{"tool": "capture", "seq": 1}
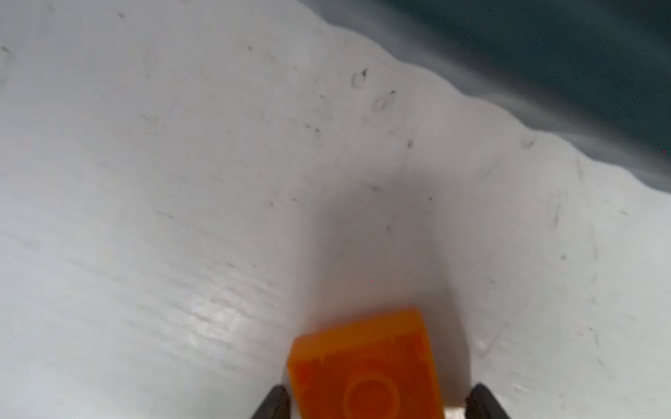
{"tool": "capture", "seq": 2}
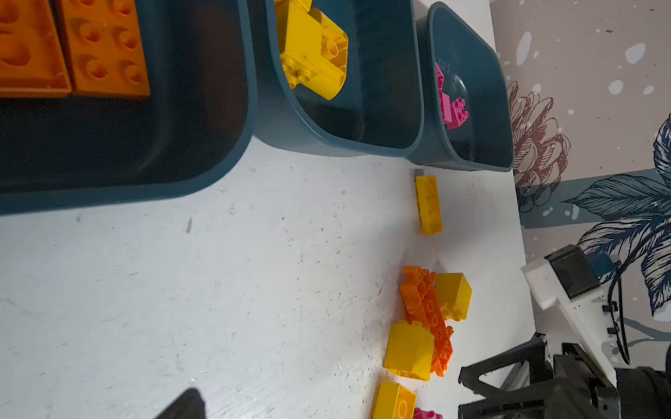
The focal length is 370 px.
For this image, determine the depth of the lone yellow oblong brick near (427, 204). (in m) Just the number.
0.410
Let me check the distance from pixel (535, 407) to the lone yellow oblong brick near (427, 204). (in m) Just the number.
0.220
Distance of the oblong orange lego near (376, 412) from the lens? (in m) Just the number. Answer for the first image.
0.083
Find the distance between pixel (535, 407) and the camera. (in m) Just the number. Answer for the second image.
0.234
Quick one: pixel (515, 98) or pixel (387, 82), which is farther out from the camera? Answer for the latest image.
pixel (515, 98)
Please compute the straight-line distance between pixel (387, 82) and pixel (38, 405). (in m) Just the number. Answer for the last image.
0.295
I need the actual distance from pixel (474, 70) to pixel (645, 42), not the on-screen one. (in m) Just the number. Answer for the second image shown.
0.370
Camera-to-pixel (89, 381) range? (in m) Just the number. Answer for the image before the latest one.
0.102
